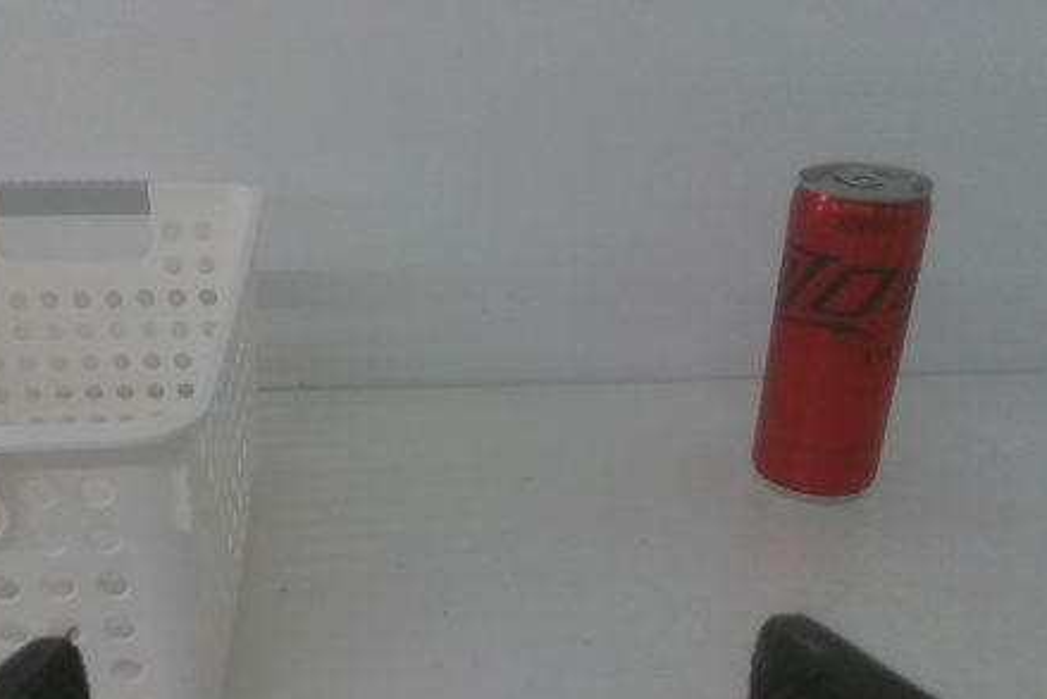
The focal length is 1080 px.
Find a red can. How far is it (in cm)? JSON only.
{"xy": [859, 206], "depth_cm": 42.2}
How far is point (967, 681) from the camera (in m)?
0.40
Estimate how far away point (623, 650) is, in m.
0.42
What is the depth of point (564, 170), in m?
0.58
